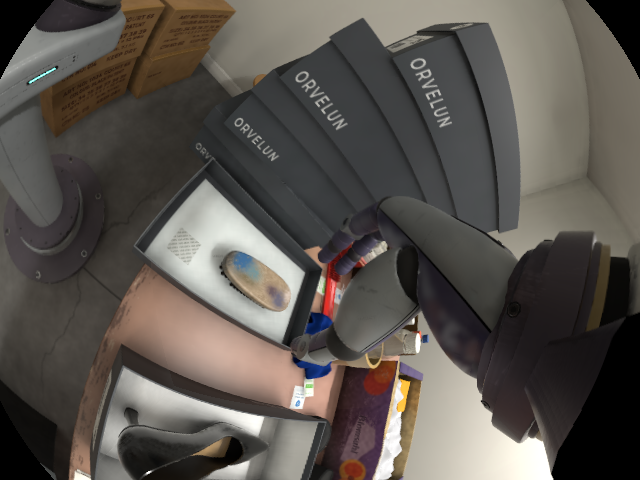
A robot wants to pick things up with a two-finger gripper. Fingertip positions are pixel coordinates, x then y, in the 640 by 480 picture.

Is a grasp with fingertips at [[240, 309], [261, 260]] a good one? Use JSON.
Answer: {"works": true}

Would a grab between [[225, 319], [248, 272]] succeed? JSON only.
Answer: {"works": false, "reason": "finger_hits_object"}

